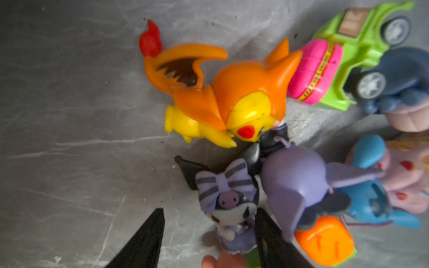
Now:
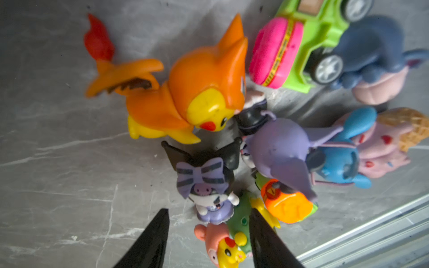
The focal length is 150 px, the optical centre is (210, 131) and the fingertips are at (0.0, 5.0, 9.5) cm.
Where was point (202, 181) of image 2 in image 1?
[228, 189]
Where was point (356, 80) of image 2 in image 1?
[395, 103]
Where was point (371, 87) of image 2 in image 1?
[411, 112]
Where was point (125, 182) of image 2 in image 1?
[134, 193]
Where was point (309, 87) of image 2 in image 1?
[348, 104]
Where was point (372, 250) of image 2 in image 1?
out of view
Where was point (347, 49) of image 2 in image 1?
[386, 70]
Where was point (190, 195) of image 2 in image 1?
[213, 210]
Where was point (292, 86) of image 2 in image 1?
[329, 102]
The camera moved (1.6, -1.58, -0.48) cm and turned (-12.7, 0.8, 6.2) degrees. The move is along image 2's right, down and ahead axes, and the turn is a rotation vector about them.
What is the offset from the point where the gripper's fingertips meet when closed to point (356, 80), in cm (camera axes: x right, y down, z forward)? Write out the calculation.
Match in image 1: (395, 103)
Lens distortion: small
With the camera's turn undone = (395, 103) rotated by (12.7, -0.8, -6.2) degrees = (399, 46)
Shift in x = 399 - 356 = 43 px
Pixels from centre = 399 - 210 = 189 px
Depth = (focal length * move right - pixels from centre * move ahead) / shift = (150 * 1.6 - 189 * (-0.48)) / 43 = (240 - (-90.72)) / 43 = 330.72 / 43 = 7.7 cm
Right of the camera = (x - centre x) * depth / focal length = (356 - 210) * 7.7 / 150 = 7.5 cm
Down from the camera = (y - centre y) * depth / focal length = (80 - 131) * 7.7 / 150 = -2.6 cm
From the fingertips = (right, down, depth) - fingertips = (7.5, -2.6, 7.7) - (0.0, 5.0, 9.5) = (7.5, -7.6, -1.8) cm
Would closing now pinch that exact spot? no
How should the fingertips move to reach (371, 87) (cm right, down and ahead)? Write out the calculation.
Match in image 1: (411, 112)
Lens distortion: small
With the camera's turn undone = (411, 112) rotated by (12.7, -0.8, -6.2) degrees = (414, 54)
Shift in x = 414 - 371 = 43 px
Pixels from centre = 414 - 210 = 204 px
Depth = (focal length * move right - pixels from centre * move ahead) / shift = (150 * 1.6 - 204 * (-0.48)) / 43 = (240 - (-97.92)) / 43 = 337.92 / 43 = 7.9 cm
Right of the camera = (x - centre x) * depth / focal length = (371 - 210) * 7.9 / 150 = 8.5 cm
Down from the camera = (y - centre y) * depth / focal length = (87 - 131) * 7.9 / 150 = -2.3 cm
From the fingertips = (right, down, depth) - fingertips = (8.5, -2.3, 7.9) - (0.0, 5.0, 9.5) = (8.5, -7.3, -1.6) cm
Would closing now pinch that exact spot? no
